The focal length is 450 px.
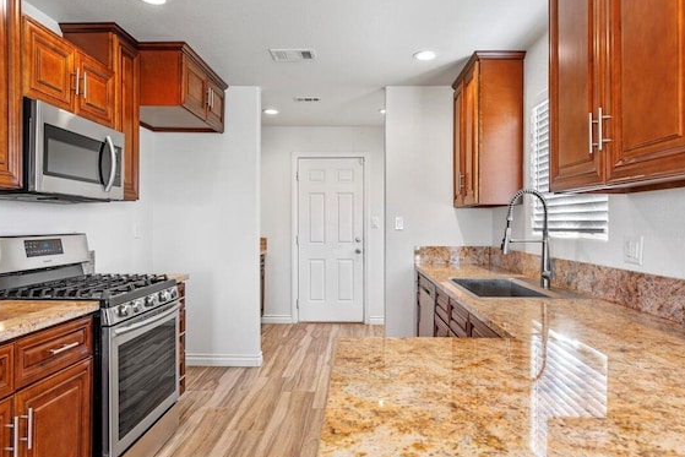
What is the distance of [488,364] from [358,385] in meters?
0.35

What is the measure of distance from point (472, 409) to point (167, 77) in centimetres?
283

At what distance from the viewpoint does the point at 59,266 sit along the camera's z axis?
2480 millimetres

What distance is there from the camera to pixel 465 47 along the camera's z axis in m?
2.93

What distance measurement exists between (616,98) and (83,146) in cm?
232

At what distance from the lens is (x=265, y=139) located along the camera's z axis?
543 cm

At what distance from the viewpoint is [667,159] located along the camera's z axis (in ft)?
3.74

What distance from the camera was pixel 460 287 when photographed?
254cm

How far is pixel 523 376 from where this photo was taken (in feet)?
3.28

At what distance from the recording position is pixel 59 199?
2395 millimetres

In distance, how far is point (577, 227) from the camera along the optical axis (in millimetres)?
2341

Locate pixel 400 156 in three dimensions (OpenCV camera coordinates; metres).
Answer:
(0.48, -0.61, 3.77)

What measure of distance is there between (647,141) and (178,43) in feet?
8.83

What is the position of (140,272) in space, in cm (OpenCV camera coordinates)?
(-164, 36, 368)

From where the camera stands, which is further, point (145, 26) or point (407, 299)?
point (407, 299)

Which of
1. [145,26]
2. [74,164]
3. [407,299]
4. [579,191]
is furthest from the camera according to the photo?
[407,299]

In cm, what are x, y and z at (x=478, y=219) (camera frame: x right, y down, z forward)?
(113, -7, 375)

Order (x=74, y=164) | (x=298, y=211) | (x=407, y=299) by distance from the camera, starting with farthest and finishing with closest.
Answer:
1. (x=298, y=211)
2. (x=407, y=299)
3. (x=74, y=164)

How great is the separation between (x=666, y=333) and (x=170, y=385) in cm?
236

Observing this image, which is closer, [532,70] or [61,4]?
[61,4]

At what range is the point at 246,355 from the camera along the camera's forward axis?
3908 mm

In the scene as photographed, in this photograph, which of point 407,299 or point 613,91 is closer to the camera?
point 613,91

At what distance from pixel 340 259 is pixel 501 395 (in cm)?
460
